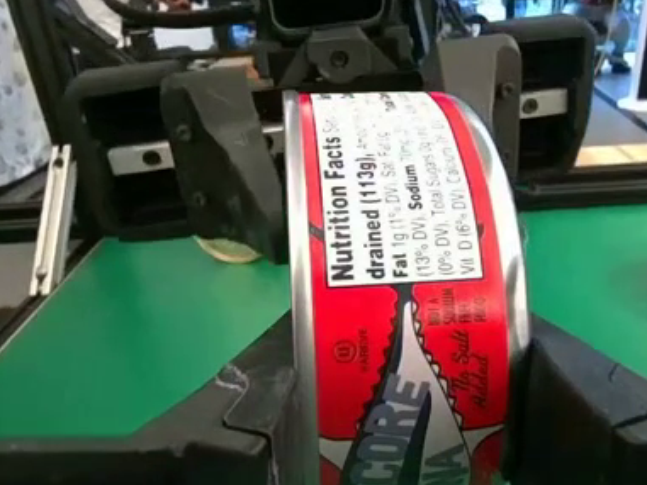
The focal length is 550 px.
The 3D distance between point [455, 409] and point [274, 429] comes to 29mm.
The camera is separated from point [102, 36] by 515mm.
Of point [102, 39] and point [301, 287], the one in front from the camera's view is point [301, 287].
